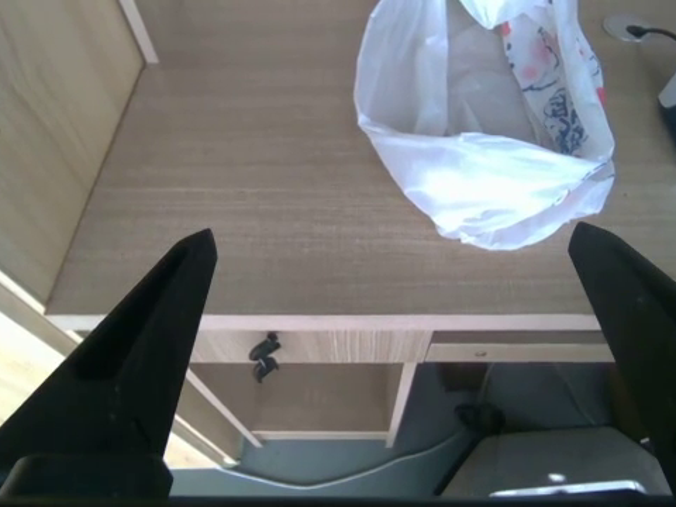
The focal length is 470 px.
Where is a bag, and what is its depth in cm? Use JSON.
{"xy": [480, 92], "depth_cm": 49.2}
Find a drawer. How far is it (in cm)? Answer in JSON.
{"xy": [221, 345], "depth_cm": 44.3}
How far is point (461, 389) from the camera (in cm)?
102.9
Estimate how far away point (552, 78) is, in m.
0.46
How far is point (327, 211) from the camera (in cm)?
41.4
